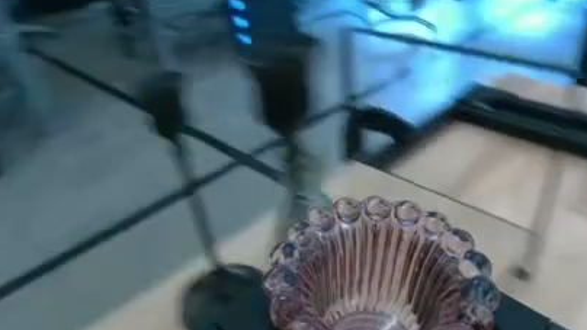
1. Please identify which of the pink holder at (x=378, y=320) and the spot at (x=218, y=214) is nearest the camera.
the pink holder at (x=378, y=320)
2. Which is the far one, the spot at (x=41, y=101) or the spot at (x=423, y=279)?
the spot at (x=41, y=101)
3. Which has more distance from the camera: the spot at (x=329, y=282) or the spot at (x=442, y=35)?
the spot at (x=442, y=35)
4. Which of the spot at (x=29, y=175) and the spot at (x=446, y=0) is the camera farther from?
the spot at (x=446, y=0)
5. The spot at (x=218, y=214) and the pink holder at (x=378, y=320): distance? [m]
1.96m
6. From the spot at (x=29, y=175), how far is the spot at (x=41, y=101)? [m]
0.61m
